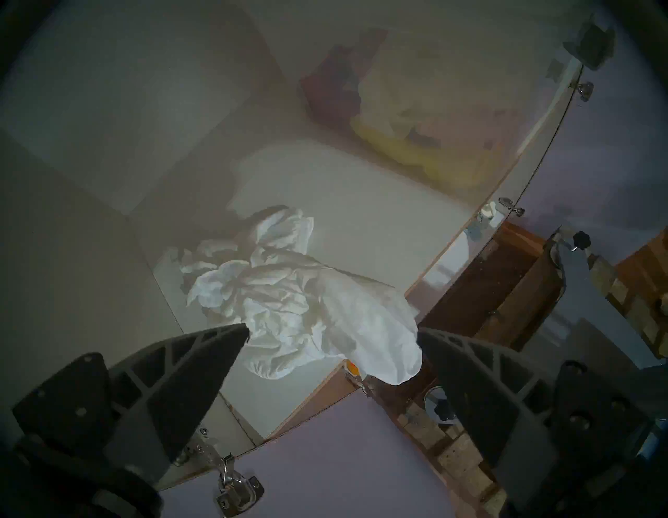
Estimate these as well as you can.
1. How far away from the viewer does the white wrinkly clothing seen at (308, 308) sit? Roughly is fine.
Approximately 0.26 m
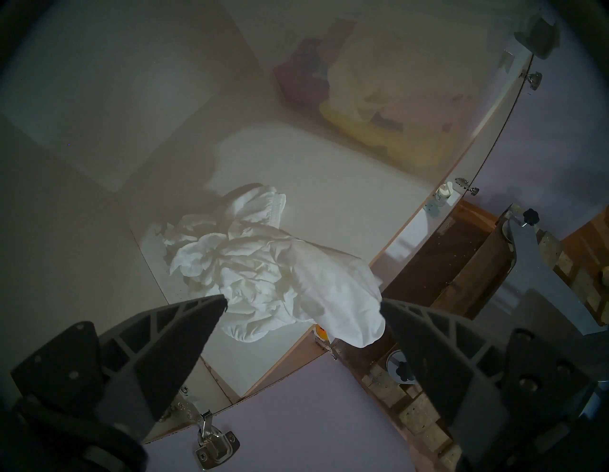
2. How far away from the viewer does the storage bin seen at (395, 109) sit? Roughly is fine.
Approximately 0.25 m
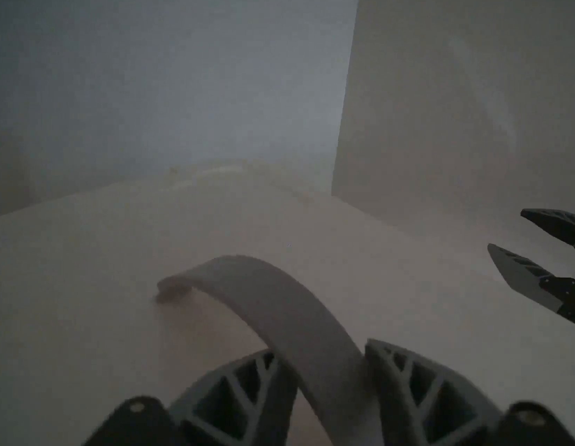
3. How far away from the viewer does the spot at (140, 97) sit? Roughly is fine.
Approximately 0.37 m
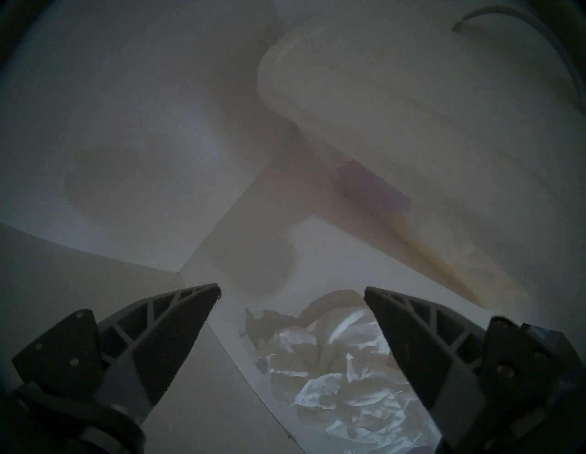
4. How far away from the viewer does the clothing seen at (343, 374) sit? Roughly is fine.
Approximately 0.26 m
